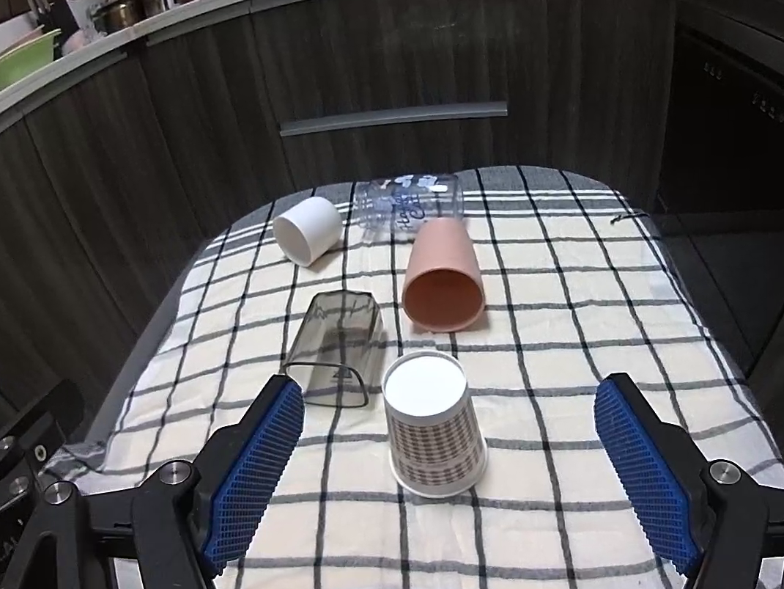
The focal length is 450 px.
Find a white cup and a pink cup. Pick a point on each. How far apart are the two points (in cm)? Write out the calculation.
White cup: pixel (308, 229), depth ≈ 49.4 cm
Pink cup: pixel (443, 285), depth ≈ 43.4 cm
Difference in the image plane ≈ 16.4 cm
Depth difference = 49.4 - 43.4 = 6.0 cm
Distance = √(difference in the image plane² + depth difference²) = √(16.4² + 6.0²) = 17.5 cm
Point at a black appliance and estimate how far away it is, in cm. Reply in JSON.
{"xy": [757, 138], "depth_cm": 60.5}
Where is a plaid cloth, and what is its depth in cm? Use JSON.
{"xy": [515, 563], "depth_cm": 24.7}
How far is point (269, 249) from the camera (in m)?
0.560
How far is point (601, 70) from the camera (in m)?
0.968
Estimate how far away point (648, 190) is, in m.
1.151
